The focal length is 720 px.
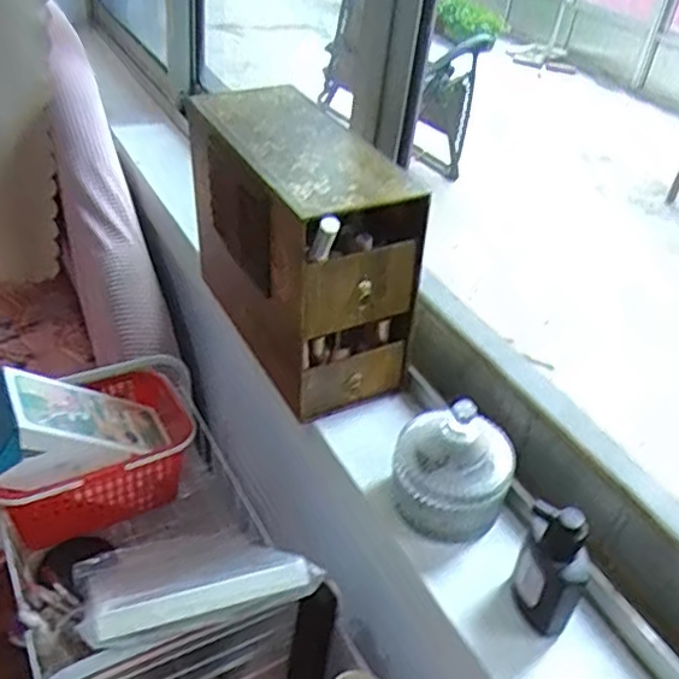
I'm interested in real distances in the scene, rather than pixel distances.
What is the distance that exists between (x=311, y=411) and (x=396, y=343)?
0.11 meters

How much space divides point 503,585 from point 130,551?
399mm

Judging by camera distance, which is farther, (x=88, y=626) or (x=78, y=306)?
(x=78, y=306)

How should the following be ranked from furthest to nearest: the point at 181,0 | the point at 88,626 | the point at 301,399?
the point at 181,0 > the point at 301,399 > the point at 88,626

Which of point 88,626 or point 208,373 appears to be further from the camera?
point 208,373

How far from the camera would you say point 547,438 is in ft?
2.13

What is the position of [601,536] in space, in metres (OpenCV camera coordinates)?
(0.222, 0.167, 0.611)

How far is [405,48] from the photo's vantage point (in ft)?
2.31

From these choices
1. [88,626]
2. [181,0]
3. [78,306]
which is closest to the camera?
[88,626]

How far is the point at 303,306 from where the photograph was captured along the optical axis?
25.52 inches

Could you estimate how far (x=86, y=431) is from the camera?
76.7 cm

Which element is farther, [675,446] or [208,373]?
[675,446]

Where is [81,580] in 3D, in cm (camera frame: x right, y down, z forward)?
(-26.6, 24.9, 74.2)

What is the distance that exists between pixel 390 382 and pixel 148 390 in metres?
0.31

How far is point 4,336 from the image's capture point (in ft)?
4.54

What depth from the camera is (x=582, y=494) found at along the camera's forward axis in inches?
24.11

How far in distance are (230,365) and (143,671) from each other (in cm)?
35.3

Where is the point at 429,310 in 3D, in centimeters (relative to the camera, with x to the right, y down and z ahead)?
(9.5, -3.1, 75.9)

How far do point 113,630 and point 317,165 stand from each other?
0.42m

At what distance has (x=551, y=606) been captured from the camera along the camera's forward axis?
0.54 metres

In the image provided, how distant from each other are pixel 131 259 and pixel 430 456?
59.5cm

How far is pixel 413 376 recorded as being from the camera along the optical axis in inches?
30.12

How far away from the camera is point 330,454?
73.1cm
